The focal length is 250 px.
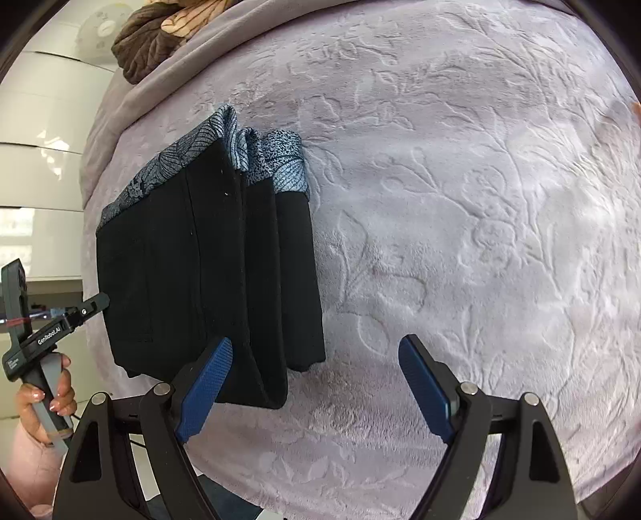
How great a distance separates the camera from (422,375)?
0.085 m

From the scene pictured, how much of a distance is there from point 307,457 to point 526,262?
0.218 m

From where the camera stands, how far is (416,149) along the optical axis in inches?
5.54

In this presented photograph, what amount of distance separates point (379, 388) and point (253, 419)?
0.125 m

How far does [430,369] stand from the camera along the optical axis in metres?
0.082

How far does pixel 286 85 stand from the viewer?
16.6 centimetres

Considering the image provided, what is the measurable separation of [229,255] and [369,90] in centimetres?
15.6

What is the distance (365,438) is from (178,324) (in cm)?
15.8

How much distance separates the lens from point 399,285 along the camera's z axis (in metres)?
0.143

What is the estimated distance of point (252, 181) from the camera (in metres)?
0.143

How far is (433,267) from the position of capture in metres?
0.134

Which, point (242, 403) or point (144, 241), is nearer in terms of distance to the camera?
point (242, 403)

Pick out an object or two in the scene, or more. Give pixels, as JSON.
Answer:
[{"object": "brown leaf-patterned cloth", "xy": [160, 32]}]

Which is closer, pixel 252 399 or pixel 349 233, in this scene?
pixel 252 399

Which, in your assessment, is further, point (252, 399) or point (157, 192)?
point (157, 192)

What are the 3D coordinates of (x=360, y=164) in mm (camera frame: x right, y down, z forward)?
(32, -76, 158)

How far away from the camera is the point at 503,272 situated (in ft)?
0.369

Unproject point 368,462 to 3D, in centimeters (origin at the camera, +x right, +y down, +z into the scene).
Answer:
(4.2, 14.8, 14.7)
